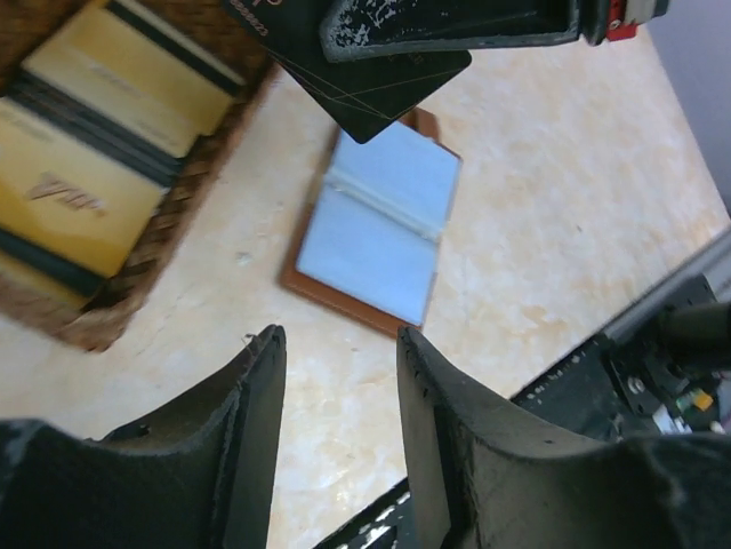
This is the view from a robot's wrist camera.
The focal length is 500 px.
Q1. What's the range from the camera to the surface at (401, 444)? (in millimetres) No need to be exact. Leave out the unit.
A1. 315

Q2. I want to know how far the surface at (331, 135) is from the camera. (in millimetres) No need to be exact. Leave out the unit.
A2. 336

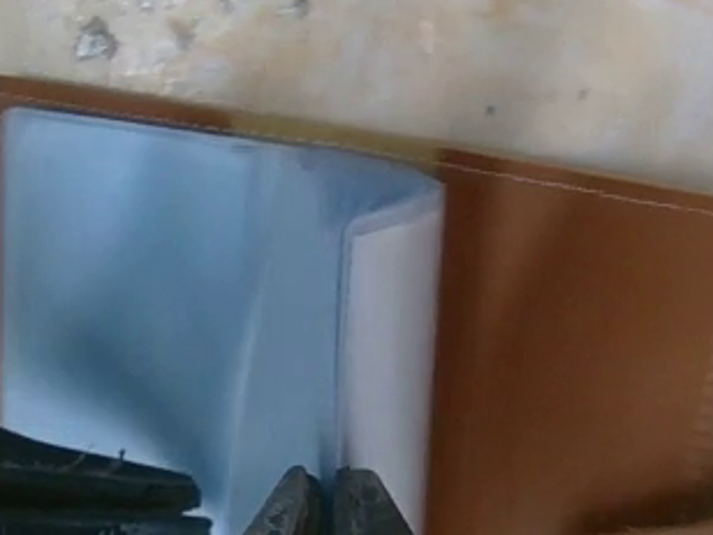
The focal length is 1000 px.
Q3. What's the range from the camera to the surface at (466, 142)? (in millimetres) No need to be exact. Leave out the unit.
A3. 187

Q4. I want to know how far the surface at (366, 8) is from the camera. (in millimetres) No need to be exact. Leave out the unit.
A4. 188

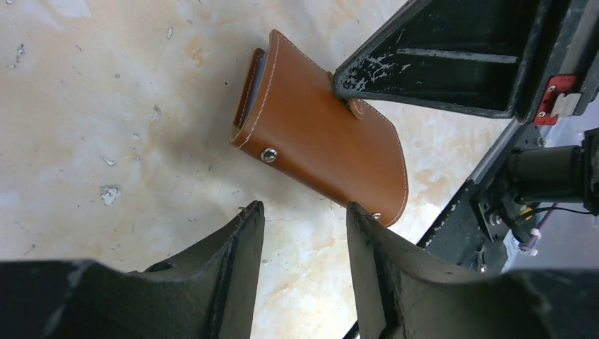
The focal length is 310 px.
Q5. What's the range from the camera to the surface at (318, 197)? (in millimetres) No need to be exact. Leave out the unit.
A5. 206

Q6. I want to know how far the surface at (80, 42) is from the camera. (in millimetres) No need to be exact. Leave out the unit.
A6. 133

